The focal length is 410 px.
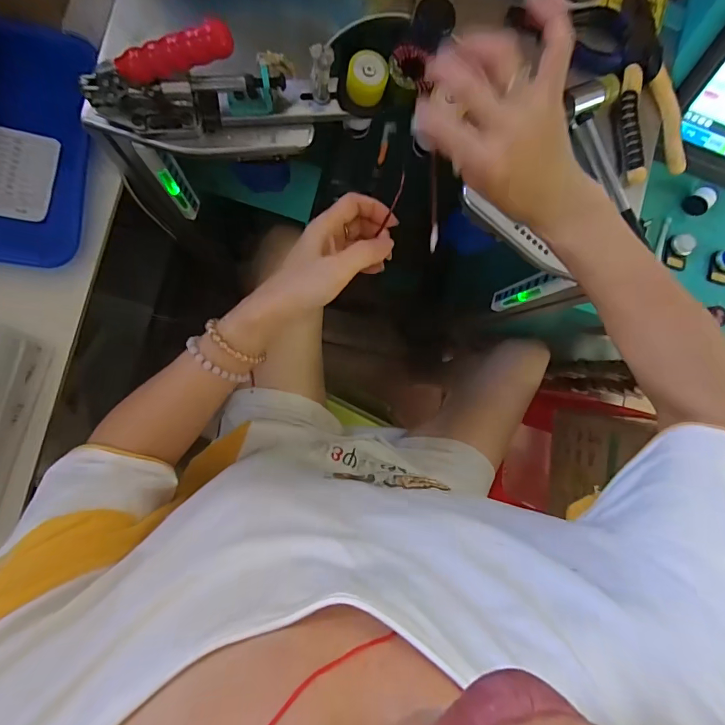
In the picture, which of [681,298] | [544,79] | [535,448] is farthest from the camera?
[535,448]

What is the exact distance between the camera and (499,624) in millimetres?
210

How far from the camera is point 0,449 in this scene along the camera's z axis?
16.41 inches

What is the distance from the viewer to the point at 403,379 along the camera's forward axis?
111.4cm

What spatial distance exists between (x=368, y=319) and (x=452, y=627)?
907 mm

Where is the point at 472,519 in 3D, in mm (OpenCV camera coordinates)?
(84, 121, 315)

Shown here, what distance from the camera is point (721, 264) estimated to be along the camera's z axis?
21.92 inches

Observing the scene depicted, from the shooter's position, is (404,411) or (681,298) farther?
(404,411)

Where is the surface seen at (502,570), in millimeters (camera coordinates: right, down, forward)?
(85, 126, 248)

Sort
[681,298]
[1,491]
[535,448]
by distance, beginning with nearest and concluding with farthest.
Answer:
1. [681,298]
2. [1,491]
3. [535,448]

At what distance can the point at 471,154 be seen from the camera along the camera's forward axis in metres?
0.283

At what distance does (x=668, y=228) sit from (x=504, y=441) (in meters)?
0.377

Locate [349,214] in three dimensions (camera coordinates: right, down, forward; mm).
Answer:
(-11, -126, 352)

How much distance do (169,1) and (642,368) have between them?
1.798 ft

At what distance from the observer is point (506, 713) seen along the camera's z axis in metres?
0.094

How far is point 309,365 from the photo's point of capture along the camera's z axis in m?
0.638

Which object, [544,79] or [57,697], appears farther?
[544,79]

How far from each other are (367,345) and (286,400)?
0.531 meters

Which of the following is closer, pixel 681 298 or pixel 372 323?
pixel 681 298

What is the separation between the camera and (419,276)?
101.7 cm

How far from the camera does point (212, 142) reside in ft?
1.276

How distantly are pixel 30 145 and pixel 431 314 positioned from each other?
0.816 meters

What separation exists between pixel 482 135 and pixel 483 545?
10.79 inches
